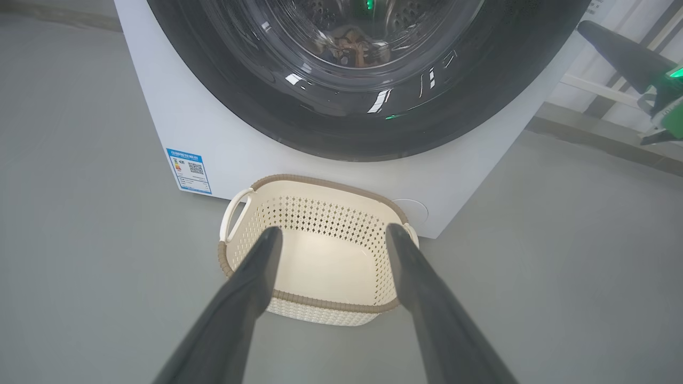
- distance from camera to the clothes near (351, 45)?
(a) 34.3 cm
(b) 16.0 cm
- a
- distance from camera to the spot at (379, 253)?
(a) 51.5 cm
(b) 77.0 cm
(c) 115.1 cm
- a
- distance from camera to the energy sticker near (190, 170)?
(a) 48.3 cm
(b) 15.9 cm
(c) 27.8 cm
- a
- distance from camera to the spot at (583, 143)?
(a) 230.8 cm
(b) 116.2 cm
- b
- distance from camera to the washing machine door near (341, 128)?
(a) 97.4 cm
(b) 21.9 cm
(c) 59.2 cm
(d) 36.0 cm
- d
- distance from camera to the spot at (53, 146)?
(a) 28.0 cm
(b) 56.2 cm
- b
